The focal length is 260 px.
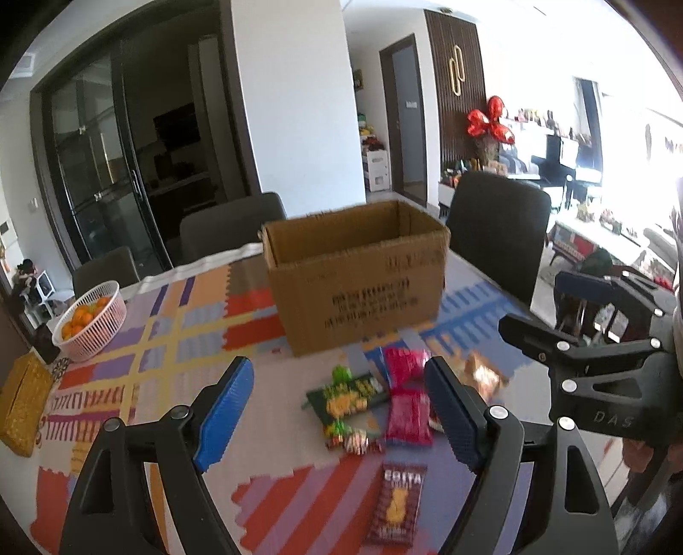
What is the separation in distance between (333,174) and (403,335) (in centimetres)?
125.4

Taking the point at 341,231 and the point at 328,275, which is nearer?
the point at 328,275

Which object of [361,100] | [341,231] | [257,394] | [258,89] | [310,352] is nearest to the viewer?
[257,394]

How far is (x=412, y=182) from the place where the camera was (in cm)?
347.0

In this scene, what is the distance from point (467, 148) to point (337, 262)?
2.73m

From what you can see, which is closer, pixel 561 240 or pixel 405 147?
pixel 561 240

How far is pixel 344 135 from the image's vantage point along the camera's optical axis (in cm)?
127.9

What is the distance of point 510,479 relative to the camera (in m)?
0.04

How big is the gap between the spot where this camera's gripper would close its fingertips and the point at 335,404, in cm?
16.4

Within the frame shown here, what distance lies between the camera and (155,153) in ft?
8.28

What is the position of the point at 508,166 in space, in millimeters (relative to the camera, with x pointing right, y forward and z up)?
(2014, 2378, 1467)

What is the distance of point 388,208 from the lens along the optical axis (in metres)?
0.42

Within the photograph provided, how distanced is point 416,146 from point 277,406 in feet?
11.97

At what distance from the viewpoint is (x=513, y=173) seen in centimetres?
265.0

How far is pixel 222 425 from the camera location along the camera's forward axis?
0.257 ft

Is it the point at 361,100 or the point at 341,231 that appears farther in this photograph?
the point at 361,100

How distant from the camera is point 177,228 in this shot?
2974 millimetres

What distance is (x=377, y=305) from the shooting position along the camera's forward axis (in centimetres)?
34.0

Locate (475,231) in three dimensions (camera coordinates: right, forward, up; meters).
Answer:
(0.460, 0.778, 0.197)

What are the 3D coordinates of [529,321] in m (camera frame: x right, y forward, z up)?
(0.105, 0.116, -0.017)

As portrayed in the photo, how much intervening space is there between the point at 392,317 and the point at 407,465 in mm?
201

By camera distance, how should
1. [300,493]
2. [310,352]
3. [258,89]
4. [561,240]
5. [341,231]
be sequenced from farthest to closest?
[561,240] → [258,89] → [341,231] → [310,352] → [300,493]

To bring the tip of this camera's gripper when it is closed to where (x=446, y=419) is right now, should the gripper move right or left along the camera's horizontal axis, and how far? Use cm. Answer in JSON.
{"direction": "right", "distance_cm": 4.2}

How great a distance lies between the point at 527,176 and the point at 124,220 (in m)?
4.22

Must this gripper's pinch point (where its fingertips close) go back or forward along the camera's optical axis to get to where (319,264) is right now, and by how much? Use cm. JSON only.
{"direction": "forward", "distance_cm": 15.3}

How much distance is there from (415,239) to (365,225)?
0.15 metres

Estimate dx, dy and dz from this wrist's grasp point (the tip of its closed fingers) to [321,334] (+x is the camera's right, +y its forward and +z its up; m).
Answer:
(-0.022, 0.215, -0.024)
